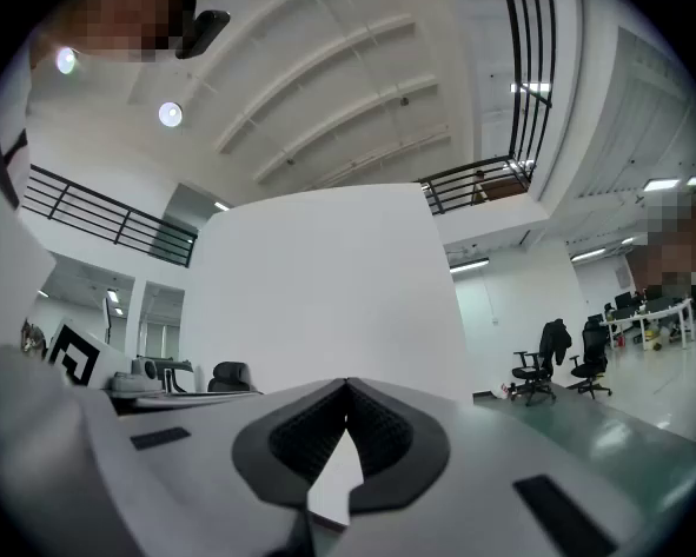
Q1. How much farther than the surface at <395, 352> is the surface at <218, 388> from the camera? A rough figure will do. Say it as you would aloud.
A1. thirty-two centimetres

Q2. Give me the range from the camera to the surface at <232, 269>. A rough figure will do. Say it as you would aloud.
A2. one hundred sixty-one centimetres

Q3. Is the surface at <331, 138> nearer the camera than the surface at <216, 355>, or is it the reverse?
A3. the surface at <216, 355>

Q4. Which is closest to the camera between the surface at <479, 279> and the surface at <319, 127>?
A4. the surface at <479, 279>

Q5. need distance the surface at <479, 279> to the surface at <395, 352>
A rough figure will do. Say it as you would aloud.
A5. three hundred twenty-one centimetres

